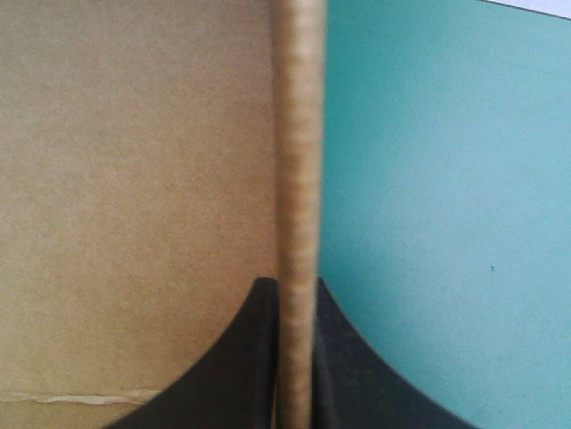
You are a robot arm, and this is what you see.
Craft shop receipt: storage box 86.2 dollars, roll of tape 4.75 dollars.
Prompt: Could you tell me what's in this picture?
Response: It's a close-up with a plain brown surface on the left, a smooth teal surface on the right, a blurry tan vertical strip between them and dark gripper fingers at the bottom.

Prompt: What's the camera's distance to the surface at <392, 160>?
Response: about 354 mm

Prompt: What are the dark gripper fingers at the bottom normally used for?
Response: Grasping and holding things

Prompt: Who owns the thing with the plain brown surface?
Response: I can't tell from the photo who owns it.

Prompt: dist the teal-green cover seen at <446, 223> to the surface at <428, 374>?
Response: about 106 mm

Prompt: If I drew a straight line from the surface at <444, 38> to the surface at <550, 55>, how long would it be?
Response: about 82 mm

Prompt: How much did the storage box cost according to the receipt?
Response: 86.2 dollars

